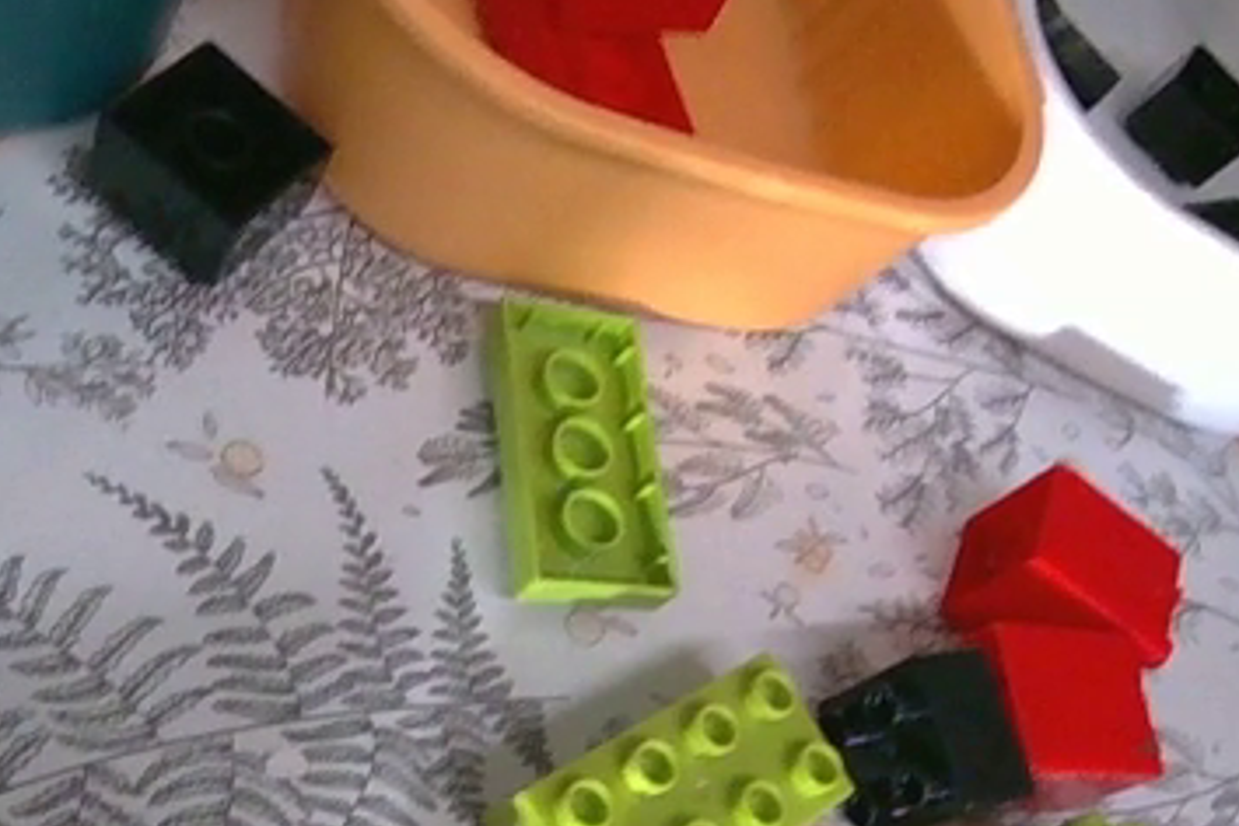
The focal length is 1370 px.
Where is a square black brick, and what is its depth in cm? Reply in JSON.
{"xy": [204, 162], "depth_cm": 24.7}
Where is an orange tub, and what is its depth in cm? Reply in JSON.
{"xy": [859, 92], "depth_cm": 34.1}
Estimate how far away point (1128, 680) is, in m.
0.287
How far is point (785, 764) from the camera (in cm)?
25.4
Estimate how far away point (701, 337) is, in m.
0.316
